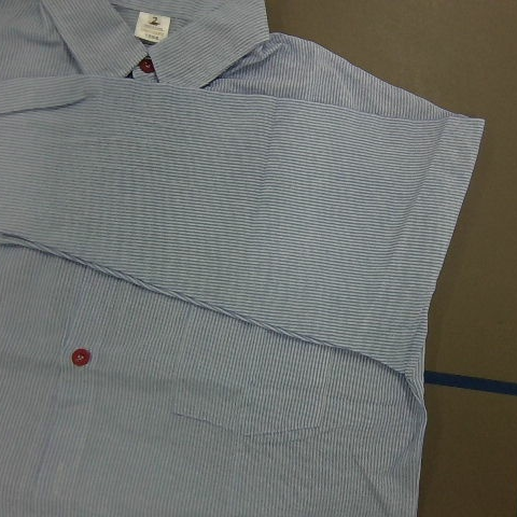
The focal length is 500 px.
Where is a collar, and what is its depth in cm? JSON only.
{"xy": [225, 29], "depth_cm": 41.2}
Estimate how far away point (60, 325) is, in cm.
37.8
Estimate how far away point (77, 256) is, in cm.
38.4
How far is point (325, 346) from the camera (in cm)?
39.1
